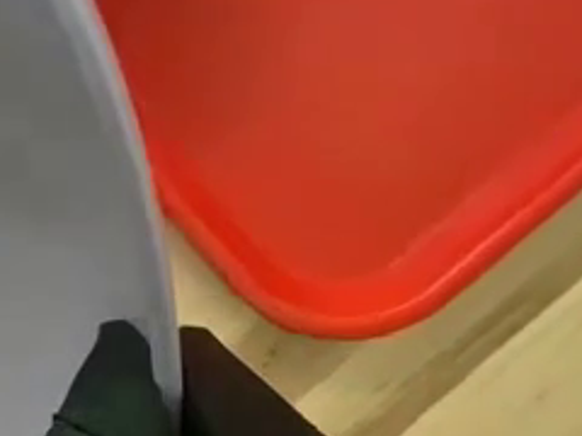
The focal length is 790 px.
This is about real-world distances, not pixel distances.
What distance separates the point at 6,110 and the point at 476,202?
12.00 inches

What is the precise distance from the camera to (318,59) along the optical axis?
364mm

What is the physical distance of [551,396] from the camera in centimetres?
40.3

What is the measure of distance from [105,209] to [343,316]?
265mm

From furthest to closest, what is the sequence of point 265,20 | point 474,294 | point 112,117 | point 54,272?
point 474,294 > point 265,20 > point 54,272 > point 112,117

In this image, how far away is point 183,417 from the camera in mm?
85

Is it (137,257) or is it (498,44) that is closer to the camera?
(137,257)

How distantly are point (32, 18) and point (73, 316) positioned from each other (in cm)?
4.2

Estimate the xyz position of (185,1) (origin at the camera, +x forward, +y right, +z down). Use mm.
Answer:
(348, -47, -96)

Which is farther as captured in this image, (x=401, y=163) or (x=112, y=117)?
(x=401, y=163)

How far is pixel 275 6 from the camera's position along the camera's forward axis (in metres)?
0.358

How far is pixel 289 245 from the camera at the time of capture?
365mm

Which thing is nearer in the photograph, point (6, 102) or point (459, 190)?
point (6, 102)

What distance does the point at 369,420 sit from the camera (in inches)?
15.11

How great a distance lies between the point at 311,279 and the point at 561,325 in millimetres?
121

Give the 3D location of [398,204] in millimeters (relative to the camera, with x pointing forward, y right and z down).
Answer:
(376, 46, -6)

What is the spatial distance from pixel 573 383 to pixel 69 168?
13.87 inches

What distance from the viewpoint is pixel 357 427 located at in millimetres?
382

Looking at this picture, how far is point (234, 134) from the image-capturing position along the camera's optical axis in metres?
0.356

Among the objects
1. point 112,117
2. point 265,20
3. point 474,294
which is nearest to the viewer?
point 112,117

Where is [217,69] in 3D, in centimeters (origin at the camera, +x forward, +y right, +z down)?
(35.3, -3.4, -6.6)

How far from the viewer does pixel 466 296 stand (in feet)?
1.278

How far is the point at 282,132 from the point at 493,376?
0.501 ft
